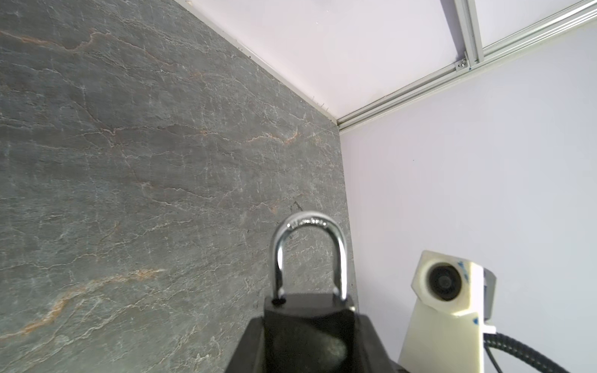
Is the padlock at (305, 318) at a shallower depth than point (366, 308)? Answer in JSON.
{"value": true}
